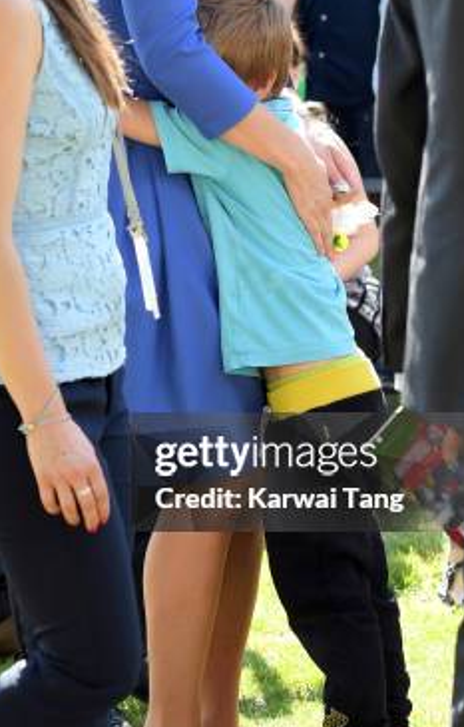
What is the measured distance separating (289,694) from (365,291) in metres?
0.87

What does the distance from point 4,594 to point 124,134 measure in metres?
2.25

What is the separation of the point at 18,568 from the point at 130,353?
1.63 m

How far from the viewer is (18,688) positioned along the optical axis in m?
6.04

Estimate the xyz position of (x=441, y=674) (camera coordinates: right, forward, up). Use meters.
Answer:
(0.44, 9.16, -0.66)

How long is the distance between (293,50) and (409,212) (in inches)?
74.3

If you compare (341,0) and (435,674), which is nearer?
(435,674)

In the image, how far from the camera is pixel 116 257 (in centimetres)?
618

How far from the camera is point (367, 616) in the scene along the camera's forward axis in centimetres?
752

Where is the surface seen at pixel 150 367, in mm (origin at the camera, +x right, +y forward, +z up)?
(-143, 7565, -7)

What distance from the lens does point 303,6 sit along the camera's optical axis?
14.4 m

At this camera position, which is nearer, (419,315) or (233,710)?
(419,315)

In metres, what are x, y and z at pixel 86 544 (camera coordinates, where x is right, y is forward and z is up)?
(-0.20, 5.95, -0.25)

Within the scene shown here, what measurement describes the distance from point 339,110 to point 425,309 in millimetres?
8879

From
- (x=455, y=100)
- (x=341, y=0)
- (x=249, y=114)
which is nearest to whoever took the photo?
(x=455, y=100)

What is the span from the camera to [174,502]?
7734 millimetres

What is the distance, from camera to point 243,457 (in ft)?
24.9

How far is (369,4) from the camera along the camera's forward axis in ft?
46.7

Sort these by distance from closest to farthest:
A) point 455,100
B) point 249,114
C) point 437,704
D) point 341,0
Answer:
point 455,100 < point 249,114 < point 437,704 < point 341,0

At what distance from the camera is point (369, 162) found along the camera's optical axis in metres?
14.4

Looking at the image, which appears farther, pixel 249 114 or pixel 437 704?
pixel 437 704

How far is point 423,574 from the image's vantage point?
34.9ft

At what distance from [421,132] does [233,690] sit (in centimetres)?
228
